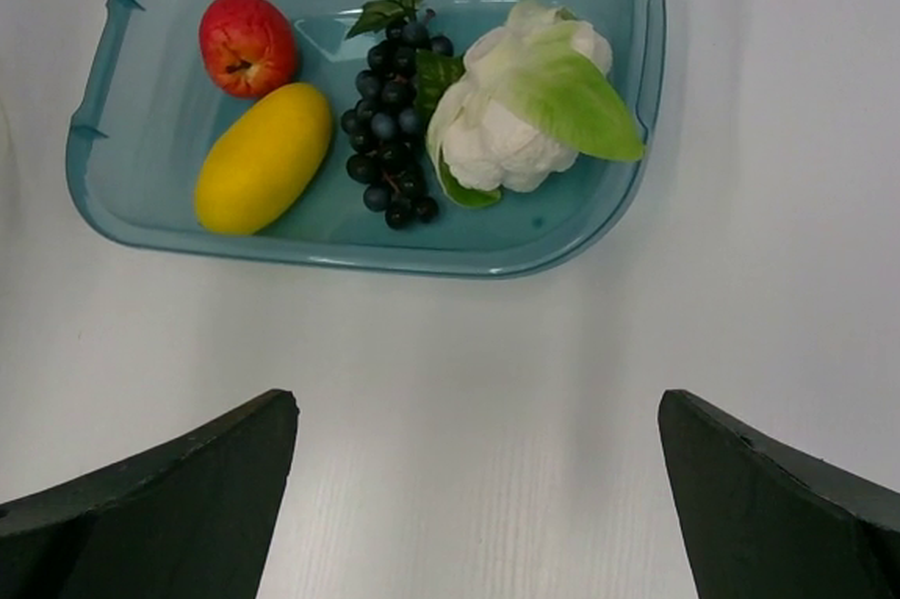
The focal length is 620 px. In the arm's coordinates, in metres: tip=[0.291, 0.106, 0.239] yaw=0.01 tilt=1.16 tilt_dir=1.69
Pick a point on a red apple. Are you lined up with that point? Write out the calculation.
Red apple: at (246, 38)
Spot straight below the gripper: (569, 453)
Gap right in the image: about -0.200 m
Gap up in the image: about 0.271 m
Image right, in the arm's axes = (cos(yaw), sin(yaw)) = (cos(0.01), sin(0.01)) = (1.000, 0.010)
Image up, in the arm's axes = (-sin(yaw), cos(yaw)) = (-0.010, 1.000)
Move = gap right * image right + gap up * image up = -0.200 * (1.000, 0.010) + 0.271 * (-0.010, 1.000) = (-0.203, 0.269) m
Goal = tip + move = (0.291, 0.106) + (-0.203, 0.269) = (0.088, 0.375) m
Length of the move = sqrt((-0.203)^2 + 0.269^2) = 0.337 m
Lined up (within 0.02 m)? 0.337 >= 0.02, so no
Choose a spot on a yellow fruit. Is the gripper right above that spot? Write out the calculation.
Yellow fruit: at (260, 164)
Spot straight below the gripper: (569, 453)
Gap right in the image: about -0.184 m
Gap up in the image: about 0.178 m
Image right, in the arm's axes = (cos(yaw), sin(yaw)) = (cos(0.01), sin(0.01)) = (1.000, 0.010)
Image up, in the arm's axes = (-sin(yaw), cos(yaw)) = (-0.010, 1.000)
Move = gap right * image right + gap up * image up = -0.184 * (1.000, 0.010) + 0.178 * (-0.010, 1.000) = (-0.186, 0.176) m
Goal = tip + move = (0.291, 0.106) + (-0.186, 0.176) = (0.105, 0.282) m
Length of the move = sqrt((-0.186)^2 + 0.176^2) = 0.256 m
Lined up (within 0.02 m)? 0.256 >= 0.02, so no
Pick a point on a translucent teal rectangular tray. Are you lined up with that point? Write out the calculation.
Translucent teal rectangular tray: at (149, 121)
Spot straight below the gripper: (569, 453)
Gap right in the image: about -0.284 m
Gap up in the image: about 0.230 m
Image right, in the arm's axes = (cos(yaw), sin(yaw)) = (cos(0.01), sin(0.01)) = (1.000, 0.010)
Image up, in the arm's axes = (-sin(yaw), cos(yaw)) = (-0.010, 1.000)
Move = gap right * image right + gap up * image up = -0.284 * (1.000, 0.010) + 0.230 * (-0.010, 1.000) = (-0.286, 0.227) m
Goal = tip + move = (0.291, 0.106) + (-0.286, 0.227) = (0.005, 0.333) m
Length of the move = sqrt((-0.286)^2 + 0.227^2) = 0.365 m
Lined up (within 0.02 m)? 0.365 >= 0.02, so no
